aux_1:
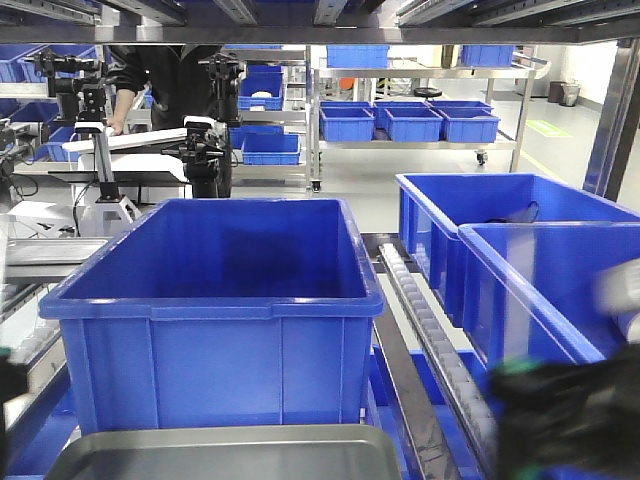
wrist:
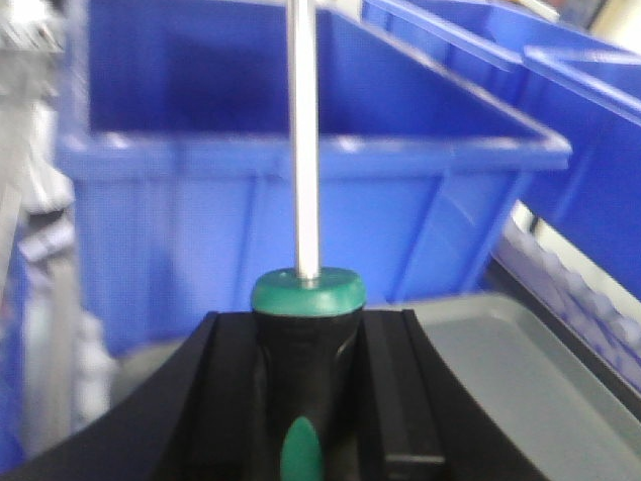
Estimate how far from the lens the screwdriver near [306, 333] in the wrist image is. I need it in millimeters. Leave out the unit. 97
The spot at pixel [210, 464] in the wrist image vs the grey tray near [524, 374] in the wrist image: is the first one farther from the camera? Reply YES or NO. NO
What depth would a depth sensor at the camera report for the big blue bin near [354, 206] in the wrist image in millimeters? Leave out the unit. 347
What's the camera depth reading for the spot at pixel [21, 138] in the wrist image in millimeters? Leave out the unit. 541
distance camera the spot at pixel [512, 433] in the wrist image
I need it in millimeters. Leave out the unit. 363
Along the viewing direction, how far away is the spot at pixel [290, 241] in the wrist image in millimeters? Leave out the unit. 346
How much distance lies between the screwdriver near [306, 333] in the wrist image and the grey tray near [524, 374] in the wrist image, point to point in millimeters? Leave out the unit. 364
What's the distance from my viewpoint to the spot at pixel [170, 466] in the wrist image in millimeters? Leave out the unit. 67
